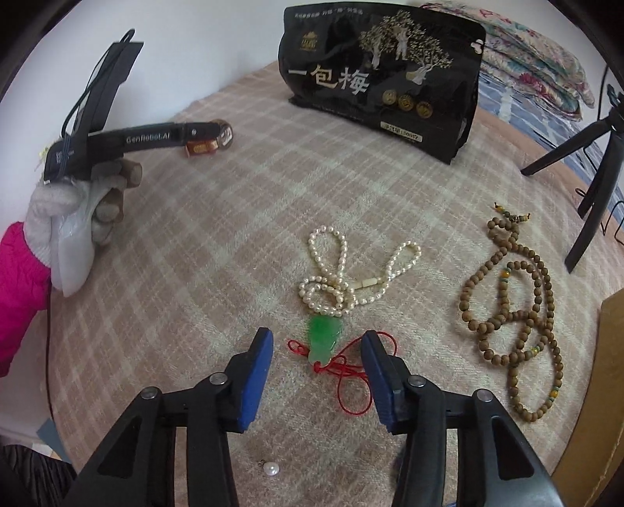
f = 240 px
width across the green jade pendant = 0.015m.
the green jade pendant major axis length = 0.028m.
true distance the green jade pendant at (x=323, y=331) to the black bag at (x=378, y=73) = 0.239m.
